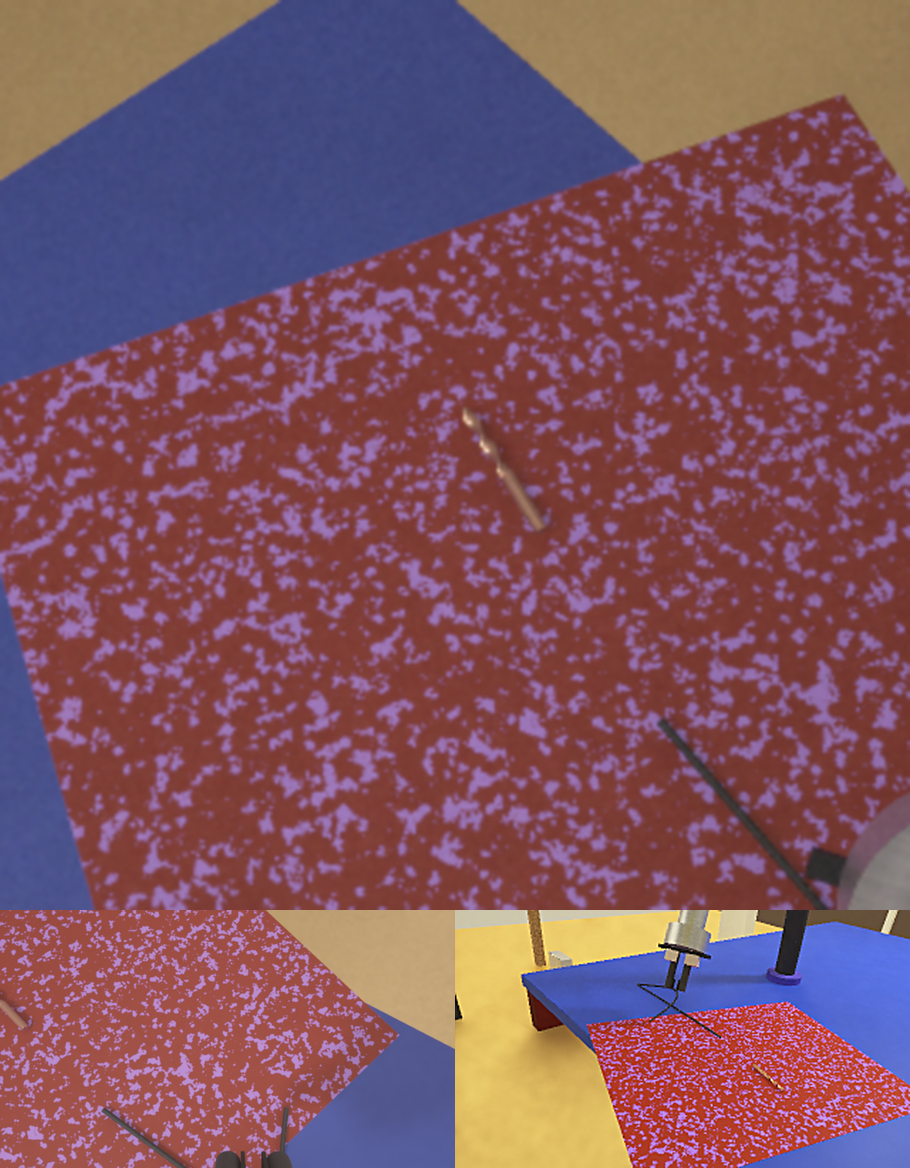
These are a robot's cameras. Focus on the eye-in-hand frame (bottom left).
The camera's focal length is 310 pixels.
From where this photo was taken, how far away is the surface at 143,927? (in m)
0.281

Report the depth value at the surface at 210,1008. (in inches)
10.2

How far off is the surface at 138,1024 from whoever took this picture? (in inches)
9.9

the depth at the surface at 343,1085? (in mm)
240

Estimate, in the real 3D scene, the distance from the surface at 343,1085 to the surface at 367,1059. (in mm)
31

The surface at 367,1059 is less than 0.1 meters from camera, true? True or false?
False.

